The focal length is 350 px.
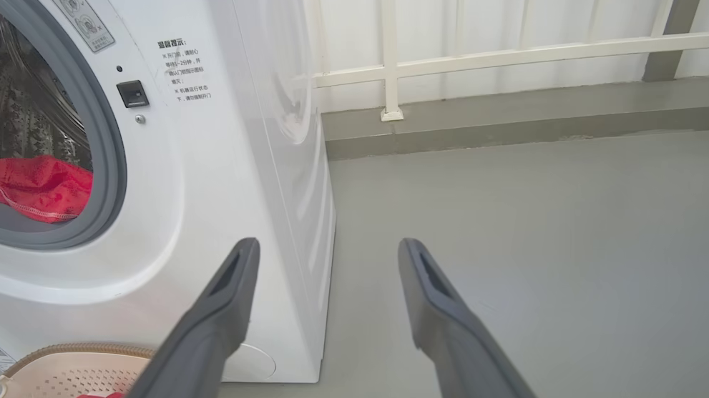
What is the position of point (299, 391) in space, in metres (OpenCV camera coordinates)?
(-0.080, 0.281, 0.510)

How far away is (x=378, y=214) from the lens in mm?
825

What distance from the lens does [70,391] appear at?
48.1 cm

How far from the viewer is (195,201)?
0.314 meters

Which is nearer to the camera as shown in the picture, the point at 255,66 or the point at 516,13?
the point at 255,66

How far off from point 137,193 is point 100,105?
0.093 meters

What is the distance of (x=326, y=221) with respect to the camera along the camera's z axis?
2.168ft

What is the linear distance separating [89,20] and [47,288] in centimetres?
36.8

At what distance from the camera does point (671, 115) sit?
3.175 feet

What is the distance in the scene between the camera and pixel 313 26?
92.8 cm

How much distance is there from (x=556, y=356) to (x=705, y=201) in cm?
52.2

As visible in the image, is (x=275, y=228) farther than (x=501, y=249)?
No

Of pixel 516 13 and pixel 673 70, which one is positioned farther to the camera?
pixel 673 70

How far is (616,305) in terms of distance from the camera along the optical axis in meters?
0.581

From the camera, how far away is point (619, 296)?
1.946 feet

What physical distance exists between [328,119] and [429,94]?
330 millimetres

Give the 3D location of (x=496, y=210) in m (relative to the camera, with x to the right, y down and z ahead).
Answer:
(0.306, 0.025, 0.801)
